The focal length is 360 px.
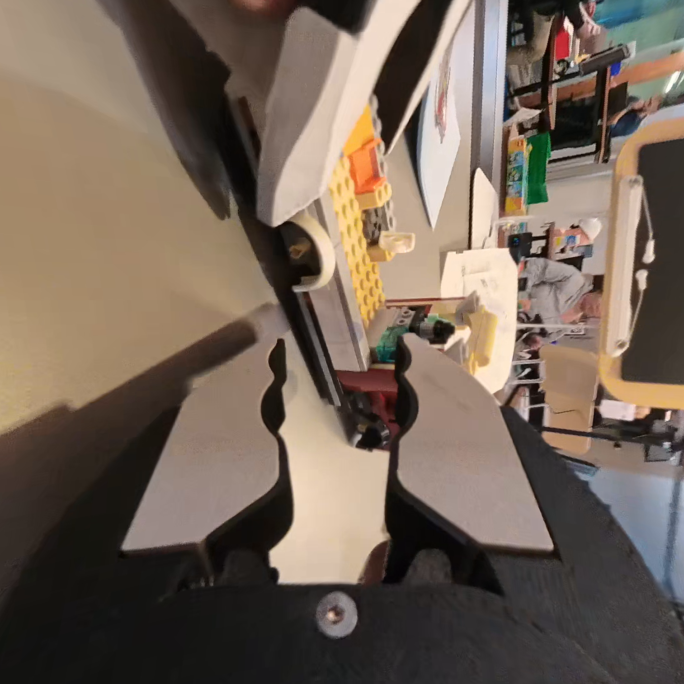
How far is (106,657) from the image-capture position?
4.4 cm

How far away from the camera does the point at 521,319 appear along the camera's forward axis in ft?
6.25

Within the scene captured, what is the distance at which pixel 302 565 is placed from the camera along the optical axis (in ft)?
0.57

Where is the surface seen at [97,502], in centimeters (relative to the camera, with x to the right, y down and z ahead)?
(-4.6, 3.1, 6.8)

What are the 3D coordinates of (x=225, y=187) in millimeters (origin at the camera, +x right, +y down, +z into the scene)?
(-41, -54, 132)

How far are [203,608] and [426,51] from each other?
175mm

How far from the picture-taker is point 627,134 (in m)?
4.81

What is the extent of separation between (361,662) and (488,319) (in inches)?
5.81

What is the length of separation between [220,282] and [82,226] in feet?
0.14

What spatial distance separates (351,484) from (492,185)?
1.595 feet

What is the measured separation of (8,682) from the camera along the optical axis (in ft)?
0.15

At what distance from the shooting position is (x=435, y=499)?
6.8 cm

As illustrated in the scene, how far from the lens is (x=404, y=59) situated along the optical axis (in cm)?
14.4

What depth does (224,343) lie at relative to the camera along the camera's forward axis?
0.13 m

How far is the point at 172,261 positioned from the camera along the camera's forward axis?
0.377 feet

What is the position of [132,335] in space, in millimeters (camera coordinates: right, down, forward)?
(-60, -1, 104)

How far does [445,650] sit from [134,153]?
131 mm

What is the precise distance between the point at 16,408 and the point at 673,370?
59.2 cm
